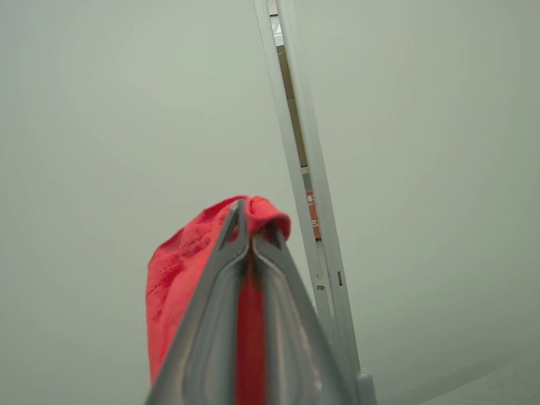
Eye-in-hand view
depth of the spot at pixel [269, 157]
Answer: around 24.9 inches
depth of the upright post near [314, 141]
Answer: around 25.7 inches
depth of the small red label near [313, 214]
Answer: around 26.2 inches
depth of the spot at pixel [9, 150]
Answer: around 19.5 inches
